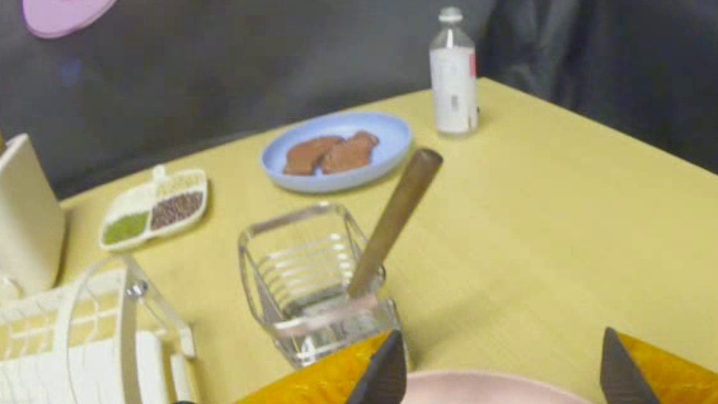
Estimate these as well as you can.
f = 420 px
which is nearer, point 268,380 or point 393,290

Point 268,380

